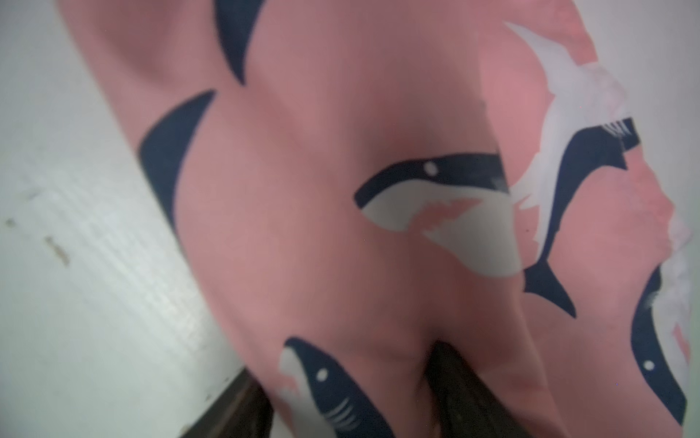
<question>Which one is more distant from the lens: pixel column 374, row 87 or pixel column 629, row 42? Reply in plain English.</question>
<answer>Pixel column 629, row 42 is more distant.</answer>
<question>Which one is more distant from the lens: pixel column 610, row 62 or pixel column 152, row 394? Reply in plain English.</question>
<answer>Pixel column 610, row 62 is more distant.</answer>
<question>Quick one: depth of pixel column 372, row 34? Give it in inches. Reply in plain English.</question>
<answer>Estimated at 3.3 inches.</answer>
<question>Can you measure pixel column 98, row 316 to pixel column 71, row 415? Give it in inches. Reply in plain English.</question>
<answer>Straight line: 1.2 inches.</answer>
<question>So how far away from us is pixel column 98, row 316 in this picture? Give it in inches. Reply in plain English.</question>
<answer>3.0 inches.</answer>
